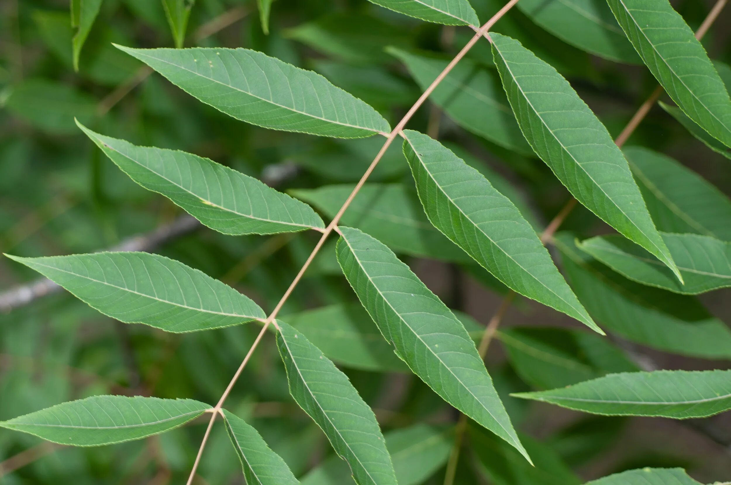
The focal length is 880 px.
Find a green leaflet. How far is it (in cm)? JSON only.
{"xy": [264, 92], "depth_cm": 27.9}
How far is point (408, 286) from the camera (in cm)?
27.4
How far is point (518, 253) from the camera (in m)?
0.267
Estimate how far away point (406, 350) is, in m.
0.269
